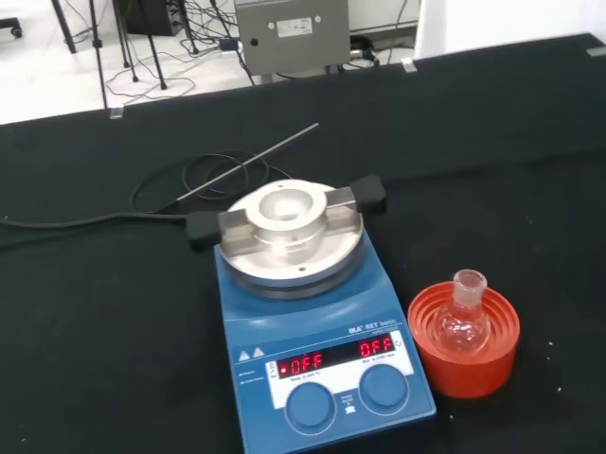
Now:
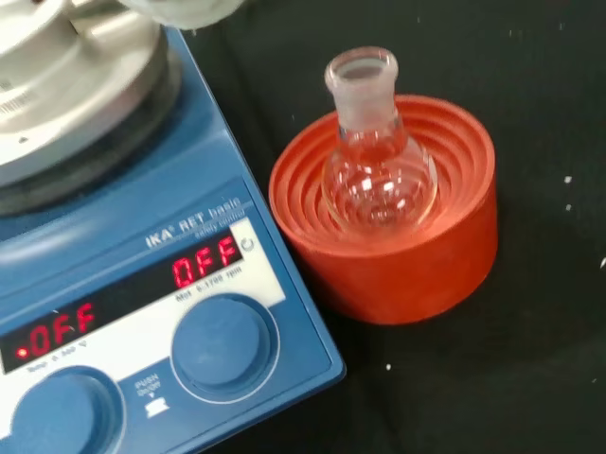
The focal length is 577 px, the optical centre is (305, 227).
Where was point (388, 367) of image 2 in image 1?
[451, 417]
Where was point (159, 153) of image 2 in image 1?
[353, 284]
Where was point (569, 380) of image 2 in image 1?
[534, 439]
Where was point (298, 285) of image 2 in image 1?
[420, 368]
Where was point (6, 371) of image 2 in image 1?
[280, 378]
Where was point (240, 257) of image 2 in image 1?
[393, 348]
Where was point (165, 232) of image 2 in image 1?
[358, 327]
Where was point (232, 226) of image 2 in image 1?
[391, 332]
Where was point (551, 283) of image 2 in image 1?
[534, 394]
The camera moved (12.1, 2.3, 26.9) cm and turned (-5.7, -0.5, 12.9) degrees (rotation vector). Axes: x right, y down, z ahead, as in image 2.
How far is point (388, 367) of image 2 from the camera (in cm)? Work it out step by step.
In image 1: (451, 417)
Lens distortion: small
Corrected for the turn = (451, 417) rotated by (5.7, 0.5, -12.9) degrees = (484, 319)
Parallax in x = 484 − 388 = 96 px
Pixels from centre = 484 − 305 = 179 px
Depth = (focal length × move right − pixels from centre × move ahead) / parallax = (577 × 12.1 − 179 × 26.9) / 96 = (6981.7 − 4815.1) / 96 = 2166.6 / 96 = 22.6 cm
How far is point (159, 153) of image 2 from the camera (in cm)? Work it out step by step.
In image 1: (353, 284)
Lens distortion: small
Corrected for the turn = (353, 284) rotated by (5.7, 0.5, -12.9) degrees = (363, 214)
Parallax in x = 363 − 159 = 204 px
Pixels from centre = 363 − 305 = 58 px
Depth = (focal length × move right − pixels from centre × move ahead) / parallax = (577 × 12.1 − 58 × 26.9) / 204 = (6981.7 − 1560.2) / 204 = 5421.5 / 204 = 26.6 cm
